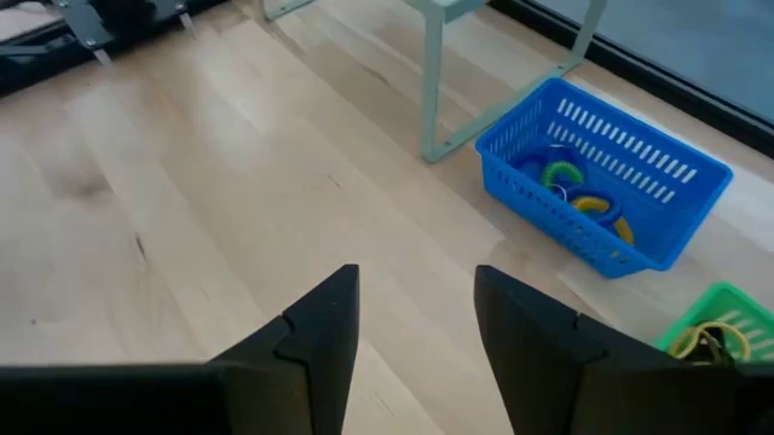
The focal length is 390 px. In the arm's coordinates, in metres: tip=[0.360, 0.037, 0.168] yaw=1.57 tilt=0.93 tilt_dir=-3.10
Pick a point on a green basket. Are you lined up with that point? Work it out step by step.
Green basket: pixel (727, 306)
Spot straight below the gripper: (419, 389)
Error right in the picture ~ 0.191 m
Error up in the picture ~ 0.038 m
Picture right, in the arm's axes = (cos(yaw), sin(yaw)) = (cos(1.57), sin(1.57)) = (0.001, 1.000)
Picture up, in the arm's axes = (-sin(yaw), cos(yaw)) = (-1.000, 0.001)
Move = error right * picture right + error up * picture up = 0.191 * (0.001, 1.000) + 0.038 * (-1.000, 0.001) = (-0.038, 0.191) m
Target = tip + move = (0.360, 0.037) + (-0.038, 0.191) = (0.322, 0.228) m
Length of the move = sqrt((-0.038)**2 + 0.191**2) = 0.195 m
Lined up (within 0.02 m)? 0.195 >= 0.02, so no
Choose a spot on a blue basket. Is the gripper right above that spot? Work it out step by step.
Blue basket: pixel (668, 181)
Spot straight below the gripper: (419, 389)
Error right in the picture ~ 0.208 m
Error up in the picture ~ 0.148 m
Picture right, in the arm's axes = (cos(yaw), sin(yaw)) = (cos(1.57), sin(1.57)) = (0.001, 1.000)
Picture up, in the arm's axes = (-sin(yaw), cos(yaw)) = (-1.000, 0.001)
Move = error right * picture right + error up * picture up = 0.208 * (0.001, 1.000) + 0.148 * (-1.000, 0.001) = (-0.148, 0.208) m
Target = tip + move = (0.360, 0.037) + (-0.148, 0.208) = (0.212, 0.245) m
Length of the move = sqrt((-0.148)**2 + 0.208**2) = 0.255 m
Lined up (within 0.02 m)? 0.255 >= 0.02, so no
